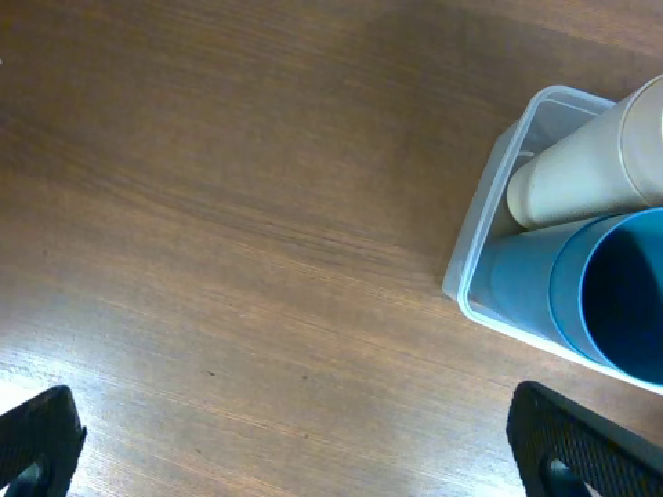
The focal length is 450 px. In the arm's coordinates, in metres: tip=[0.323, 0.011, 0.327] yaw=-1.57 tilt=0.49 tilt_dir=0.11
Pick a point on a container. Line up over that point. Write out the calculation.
Container: pixel (564, 108)
Going straight down, the gripper lands at: (317, 294)
Offset right in the image ≈ 0.181 m
Offset up in the image ≈ 0.147 m
Image right, in the arm's axes = (cos(yaw), sin(yaw)) = (cos(-1.57), sin(-1.57)) = (0.001, -1.000)
Image up, in the arm's axes = (-sin(yaw), cos(yaw)) = (1.000, 0.001)
Move = offset right × image right + offset up × image up = 0.181 × (0.001, -1.000) + 0.147 × (1.000, 0.001) = (0.147, -0.181) m
Target = tip + move = (0.323, 0.011) + (0.147, -0.181) = (0.470, -0.170) m
Length of the move = √(0.147² + (-0.181)²) = 0.233 m
Lined up to begin with (within 0.02 m)? 0.233 ≥ 0.02, so no
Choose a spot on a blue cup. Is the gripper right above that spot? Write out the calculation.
Blue cup: pixel (647, 267)
Going straight down, the gripper lands at: (317, 294)
Offset right in the image ≈ 0.209 m
Offset up in the image ≈ 0.031 m
Image right, in the arm's axes = (cos(yaw), sin(yaw)) = (cos(-1.57), sin(-1.57)) = (0.001, -1.000)
Image up, in the arm's axes = (-sin(yaw), cos(yaw)) = (1.000, 0.001)
Move = offset right × image right + offset up × image up = 0.209 × (0.001, -1.000) + 0.031 × (1.000, 0.001) = (0.031, -0.209) m
Target = tip + move = (0.323, 0.011) + (0.031, -0.209) = (0.354, -0.198) m
Length of the move = √(0.031² + (-0.209)²) = 0.211 m
Lined up (within 0.02 m)? 0.211 ≥ 0.02, so no
